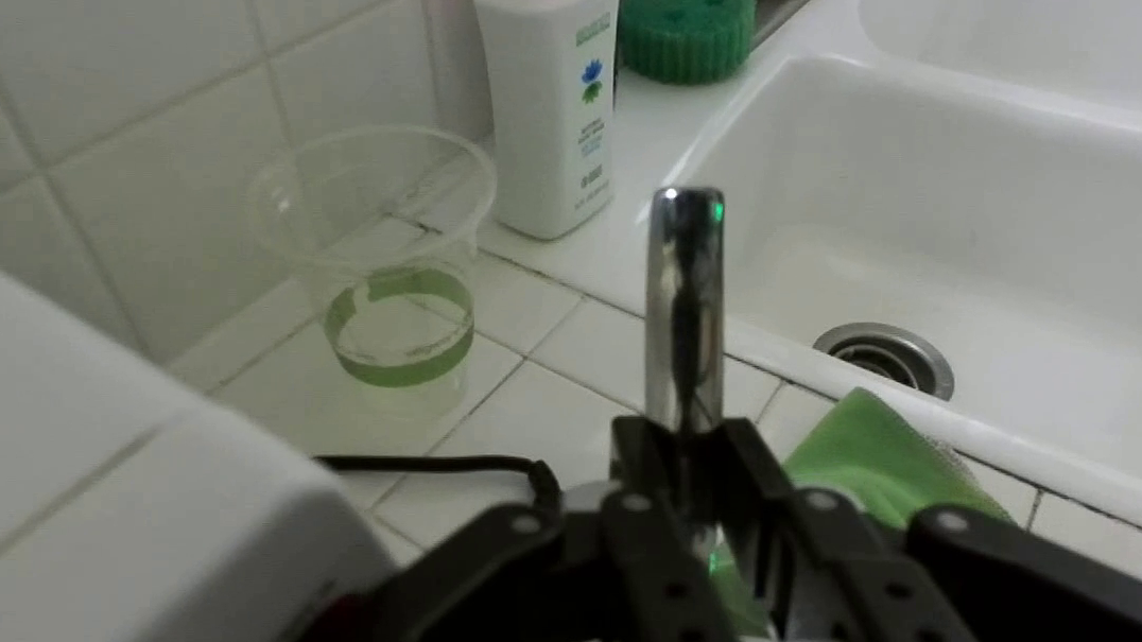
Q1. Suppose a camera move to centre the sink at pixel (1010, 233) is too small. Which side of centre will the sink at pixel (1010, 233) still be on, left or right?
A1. Right

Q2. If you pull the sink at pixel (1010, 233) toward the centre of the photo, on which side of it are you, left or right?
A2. Left

